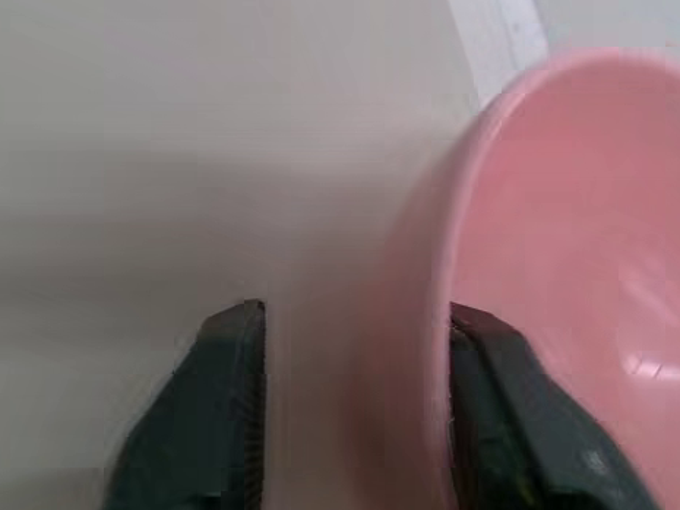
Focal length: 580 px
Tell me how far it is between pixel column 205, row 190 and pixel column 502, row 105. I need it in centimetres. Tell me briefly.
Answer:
Looks like 6.1 centimetres.
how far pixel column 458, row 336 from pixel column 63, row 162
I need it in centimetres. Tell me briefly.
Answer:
It's about 7.8 centimetres.
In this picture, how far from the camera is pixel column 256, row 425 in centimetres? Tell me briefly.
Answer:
Pixel column 256, row 425 sits about 7.5 centimetres away.
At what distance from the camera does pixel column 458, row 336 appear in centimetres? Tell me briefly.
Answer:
It's about 7.7 centimetres away.
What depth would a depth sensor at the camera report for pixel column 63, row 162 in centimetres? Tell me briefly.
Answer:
It's roughly 10.5 centimetres from the lens.
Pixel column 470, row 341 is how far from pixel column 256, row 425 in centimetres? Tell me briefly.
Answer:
I get 3.0 centimetres.
